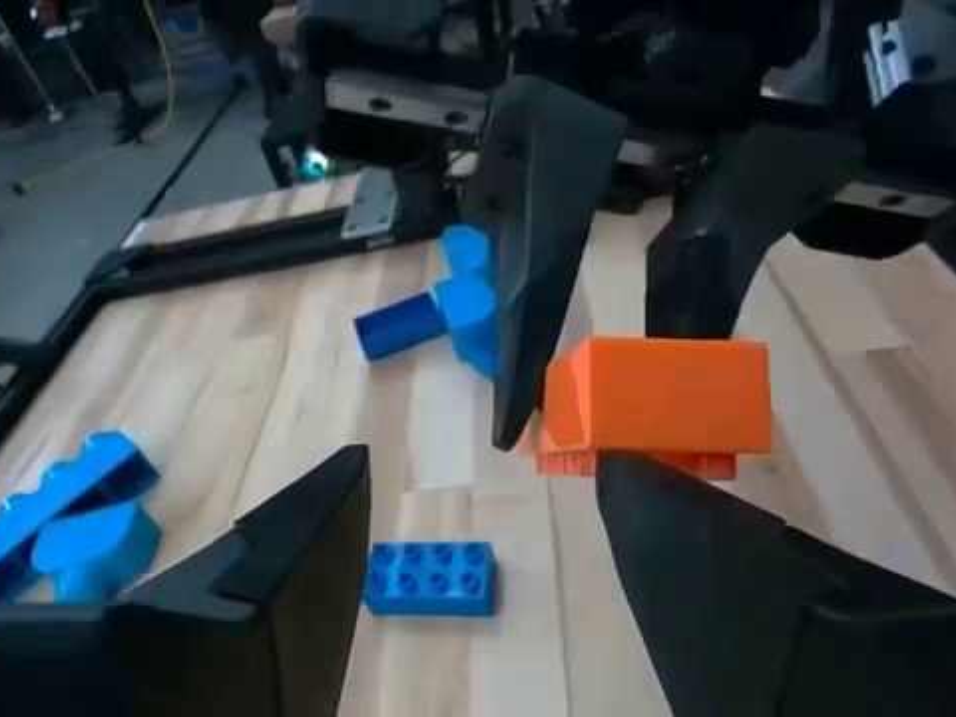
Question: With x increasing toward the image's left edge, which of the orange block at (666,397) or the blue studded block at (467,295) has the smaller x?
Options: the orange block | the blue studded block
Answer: the orange block

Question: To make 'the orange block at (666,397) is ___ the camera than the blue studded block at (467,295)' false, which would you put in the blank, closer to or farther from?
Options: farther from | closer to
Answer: farther from

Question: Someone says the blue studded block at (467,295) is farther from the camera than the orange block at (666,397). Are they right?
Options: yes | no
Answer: yes

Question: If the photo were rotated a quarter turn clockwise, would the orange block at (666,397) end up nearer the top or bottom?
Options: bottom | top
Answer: bottom

